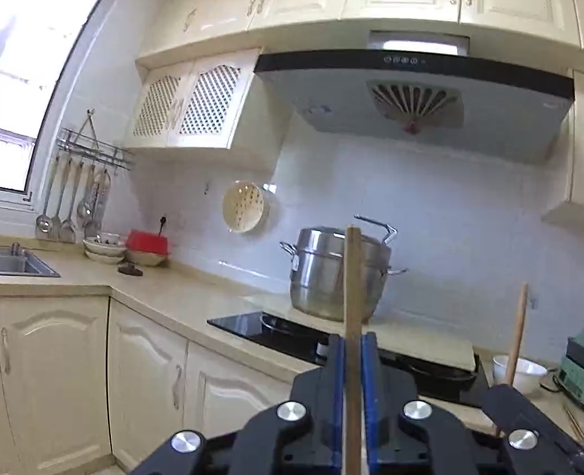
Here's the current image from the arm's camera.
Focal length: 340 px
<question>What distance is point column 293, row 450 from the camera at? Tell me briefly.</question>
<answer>That's 0.2 ft.</answer>
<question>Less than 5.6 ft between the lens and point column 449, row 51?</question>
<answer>Yes.</answer>
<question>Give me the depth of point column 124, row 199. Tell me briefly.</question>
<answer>5.0 ft, roughly.</answer>
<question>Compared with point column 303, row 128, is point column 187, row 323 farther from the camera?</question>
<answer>No.</answer>
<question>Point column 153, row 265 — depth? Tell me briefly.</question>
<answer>Approximately 4.9 ft.</answer>
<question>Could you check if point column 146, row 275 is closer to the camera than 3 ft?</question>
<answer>No.</answer>
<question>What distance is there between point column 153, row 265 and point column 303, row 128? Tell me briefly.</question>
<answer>The distance is about 3.0 ft.</answer>
